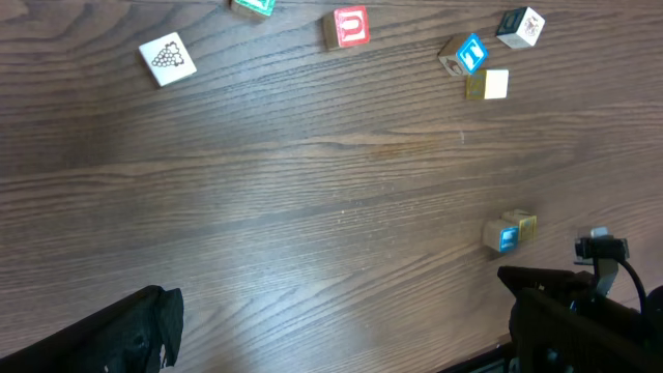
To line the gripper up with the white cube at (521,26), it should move 20 cm to the right and 7 cm up.
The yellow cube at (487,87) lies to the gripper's right.
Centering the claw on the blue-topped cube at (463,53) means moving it 13 cm to the right and 5 cm up.
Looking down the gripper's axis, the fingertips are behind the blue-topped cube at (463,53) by 29 cm.
